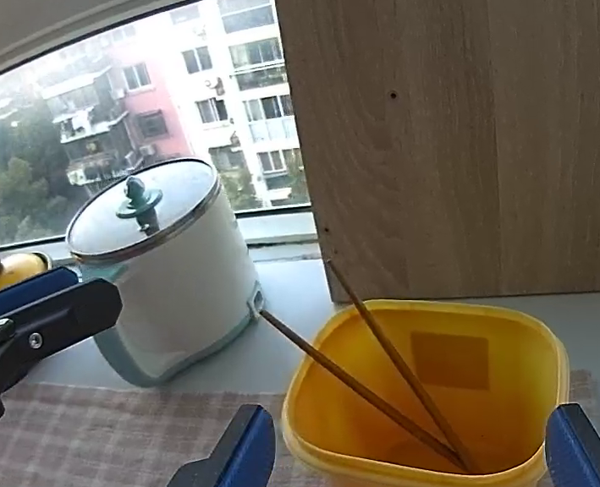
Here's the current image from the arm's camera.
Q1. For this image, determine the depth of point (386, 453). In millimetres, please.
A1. 340 mm

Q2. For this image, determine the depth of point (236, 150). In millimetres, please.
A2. 639 mm

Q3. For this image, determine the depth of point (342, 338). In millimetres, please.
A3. 312 mm

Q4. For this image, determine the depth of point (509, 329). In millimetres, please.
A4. 281 mm

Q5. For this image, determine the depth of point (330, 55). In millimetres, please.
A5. 421 mm

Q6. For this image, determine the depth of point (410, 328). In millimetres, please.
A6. 315 mm

